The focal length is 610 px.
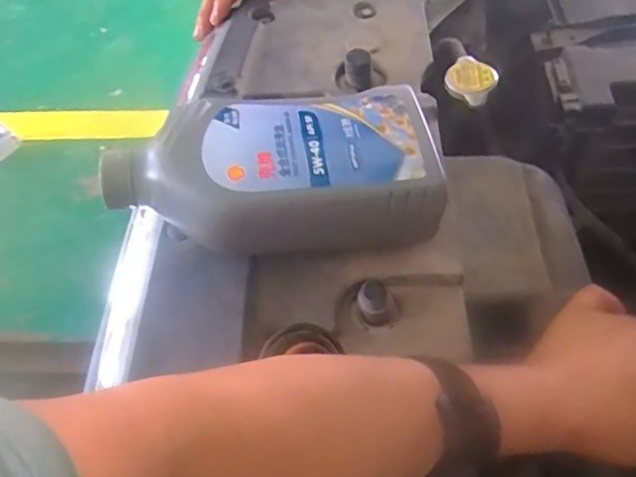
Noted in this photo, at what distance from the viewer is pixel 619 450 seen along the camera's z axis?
1.148 ft

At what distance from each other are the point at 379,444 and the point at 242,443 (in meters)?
0.069

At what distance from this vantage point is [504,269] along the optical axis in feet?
1.503

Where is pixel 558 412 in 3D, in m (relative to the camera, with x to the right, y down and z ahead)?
(0.128, 0.093, 0.332)

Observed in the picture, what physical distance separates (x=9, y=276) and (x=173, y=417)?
1.580 m

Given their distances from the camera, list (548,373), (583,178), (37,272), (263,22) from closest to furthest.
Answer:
(548,373)
(263,22)
(583,178)
(37,272)

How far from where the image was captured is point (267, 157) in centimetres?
37.6

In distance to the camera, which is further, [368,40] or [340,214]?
[368,40]

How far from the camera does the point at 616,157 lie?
25.08 inches

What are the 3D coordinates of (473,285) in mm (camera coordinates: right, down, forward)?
(113, 35, 450)

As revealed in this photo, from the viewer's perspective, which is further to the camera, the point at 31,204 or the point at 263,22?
the point at 31,204

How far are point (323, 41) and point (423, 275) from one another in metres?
0.253

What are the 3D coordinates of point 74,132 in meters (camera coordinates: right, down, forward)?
(-0.771, -0.335, 1.879)

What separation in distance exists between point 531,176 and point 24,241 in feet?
4.880

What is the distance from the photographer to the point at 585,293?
42.3 centimetres

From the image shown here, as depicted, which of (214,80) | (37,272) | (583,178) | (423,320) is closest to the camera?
(423,320)

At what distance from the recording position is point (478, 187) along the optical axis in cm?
50.5

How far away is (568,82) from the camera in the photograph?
573mm

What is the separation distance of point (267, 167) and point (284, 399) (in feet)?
0.535

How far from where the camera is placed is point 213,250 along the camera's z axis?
1.292 feet

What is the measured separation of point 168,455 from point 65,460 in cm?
3.8

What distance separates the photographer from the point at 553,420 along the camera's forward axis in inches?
13.02

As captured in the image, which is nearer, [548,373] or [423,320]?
[548,373]
